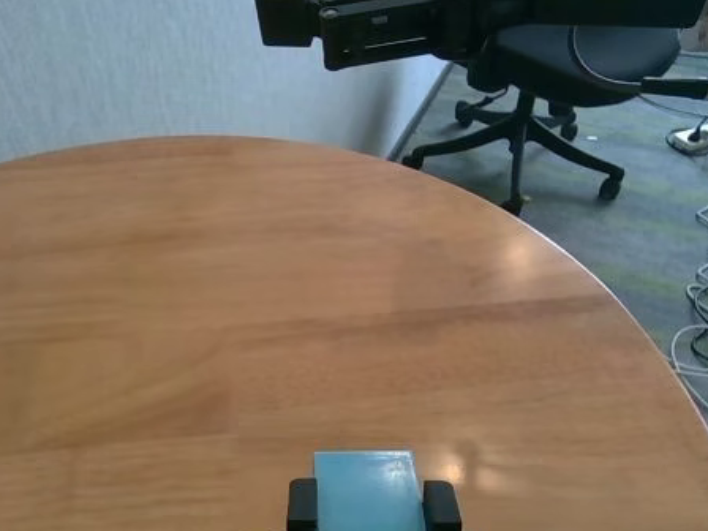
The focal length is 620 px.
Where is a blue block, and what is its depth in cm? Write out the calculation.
Position in the image: (369, 495)
Opposite edges: (319, 520), (420, 517)
Apparent size = √((420 − 319)² + (520 − 517)²) = 101 px
Real size ≈ 2.8 cm
Distance from the camera = focal length × real size ÷ apparent size = 620 × 2.8 ÷ 101 = 17.2 cm
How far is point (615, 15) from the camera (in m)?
0.212
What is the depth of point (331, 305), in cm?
37.3
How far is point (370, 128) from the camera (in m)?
1.671
